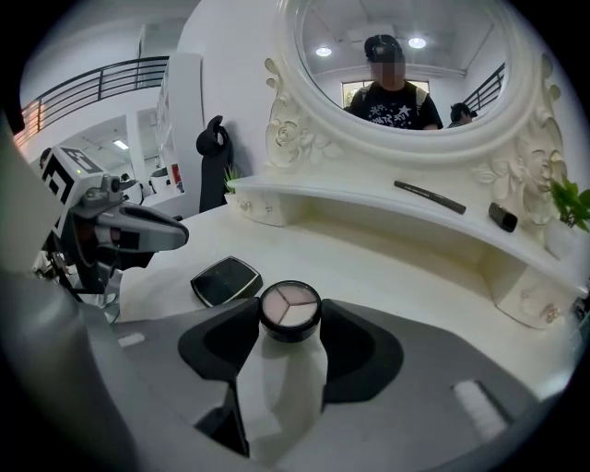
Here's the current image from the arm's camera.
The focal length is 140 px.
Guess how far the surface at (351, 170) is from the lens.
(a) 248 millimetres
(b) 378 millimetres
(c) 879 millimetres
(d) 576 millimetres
a
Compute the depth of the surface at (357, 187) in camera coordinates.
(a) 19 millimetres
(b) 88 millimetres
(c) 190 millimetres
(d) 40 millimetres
c
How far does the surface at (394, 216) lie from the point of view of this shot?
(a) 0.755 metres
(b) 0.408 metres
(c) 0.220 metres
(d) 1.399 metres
c
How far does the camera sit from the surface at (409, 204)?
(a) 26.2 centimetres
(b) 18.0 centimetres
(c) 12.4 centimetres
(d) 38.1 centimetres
c
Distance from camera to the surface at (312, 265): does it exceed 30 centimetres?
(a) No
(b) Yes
a
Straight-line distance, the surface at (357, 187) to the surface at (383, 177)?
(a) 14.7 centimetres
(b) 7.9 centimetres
b
